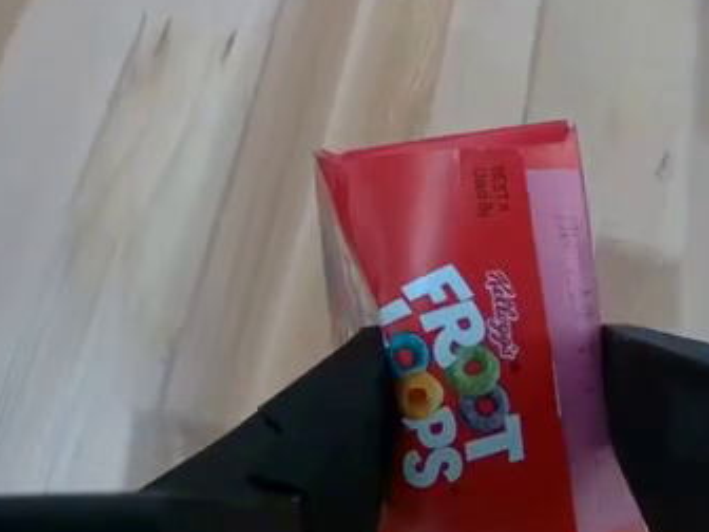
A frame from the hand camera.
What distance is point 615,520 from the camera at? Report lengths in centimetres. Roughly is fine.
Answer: 10 centimetres, roughly.
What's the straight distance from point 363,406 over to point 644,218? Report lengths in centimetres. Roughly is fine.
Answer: Just about 28 centimetres.
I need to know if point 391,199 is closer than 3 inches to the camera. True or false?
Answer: False.
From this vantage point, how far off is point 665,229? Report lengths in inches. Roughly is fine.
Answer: The camera is 13 inches from point 665,229.
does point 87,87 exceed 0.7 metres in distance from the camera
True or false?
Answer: False.
